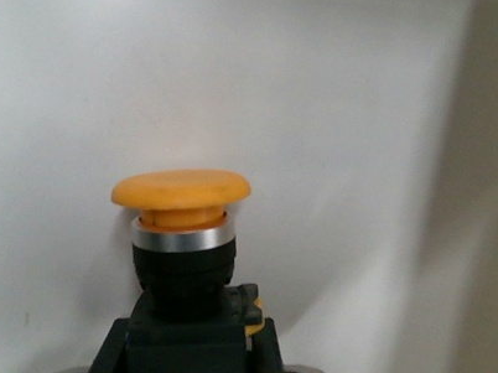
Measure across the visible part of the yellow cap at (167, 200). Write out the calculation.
True size ≈ 3.6 cm
Edges: (117, 203), (244, 197)
Size in pixels = sqrt((244 - 117)^2 + (203 - 197)^2) = 127 px
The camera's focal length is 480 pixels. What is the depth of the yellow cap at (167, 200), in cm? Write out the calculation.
Depth = focal length * true size / size in pixels = 480 * 3.6 / 127 = 13.6 cm
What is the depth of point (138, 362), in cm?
13.0
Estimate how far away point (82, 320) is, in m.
0.162
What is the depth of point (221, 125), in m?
0.157
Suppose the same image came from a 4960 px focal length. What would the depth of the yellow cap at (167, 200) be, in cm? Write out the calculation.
Depth = focal length * true size / size in pixels = 4960 * 3.6 / 127 = 140.6 cm
